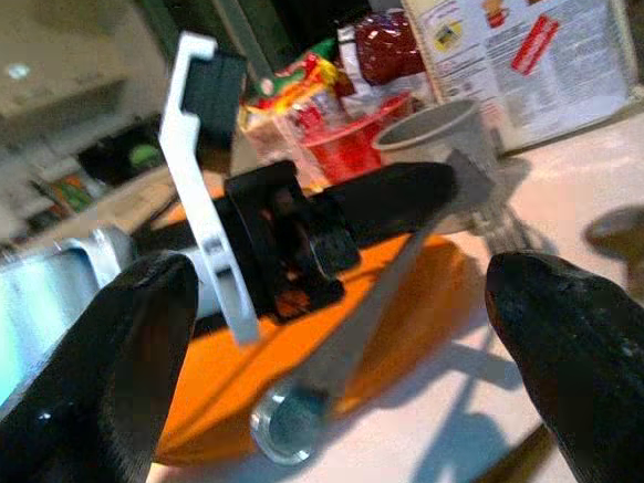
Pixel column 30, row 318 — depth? 5.4 inches
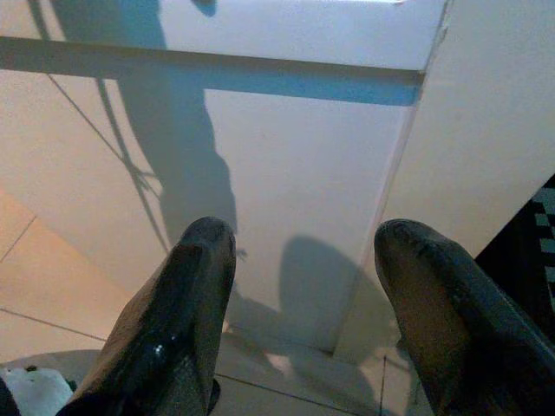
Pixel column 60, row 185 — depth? 17.9 inches
